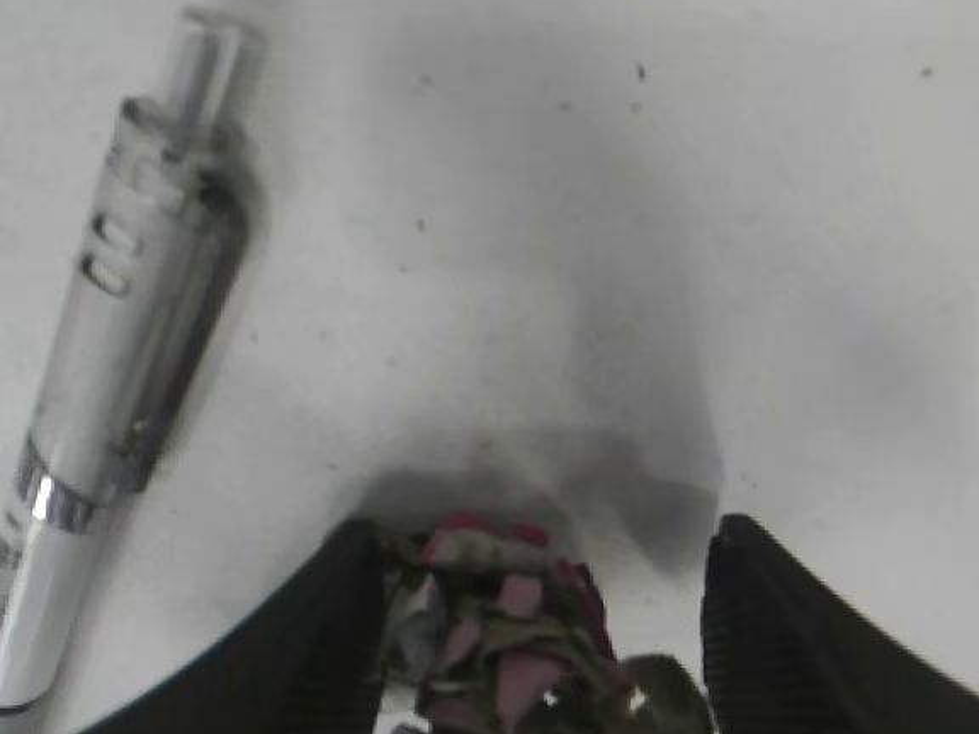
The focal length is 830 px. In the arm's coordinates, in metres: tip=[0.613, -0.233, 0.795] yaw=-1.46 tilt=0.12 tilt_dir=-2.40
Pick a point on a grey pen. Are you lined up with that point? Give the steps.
Grey pen: pixel (164, 237)
Spot straight below the gripper: (539, 542)
Gap right in the image ≈ -0.042 m
Gap up in the image ≈ 0.049 m
Image right, in the arm's axes = (cos(yaw), sin(yaw)) = (cos(-1.46), sin(-1.46)) = (0.111, -0.994)
Image up, in the arm's axes = (-sin(yaw), cos(yaw)) = (0.994, 0.111)
Move = gap right × image right + gap up × image up = -0.042 × (0.111, -0.994) + 0.049 × (0.994, 0.111) = (0.044, 0.047) m
Target = tip + move = (0.613, -0.233) + (0.044, 0.047) = (0.657, -0.186) m
Length of the move = √(0.044² + 0.047²) = 0.064 m
Lined up (within 0.02 m)? 0.064 ≥ 0.02, so no
